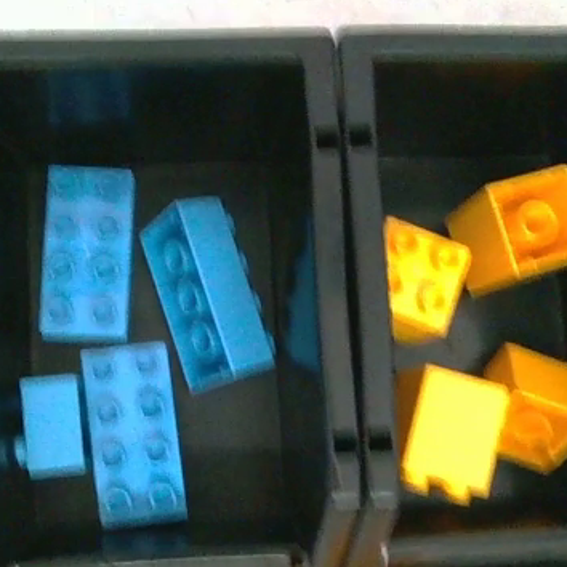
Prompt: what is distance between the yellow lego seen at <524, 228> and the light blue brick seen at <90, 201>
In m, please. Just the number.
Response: 0.158

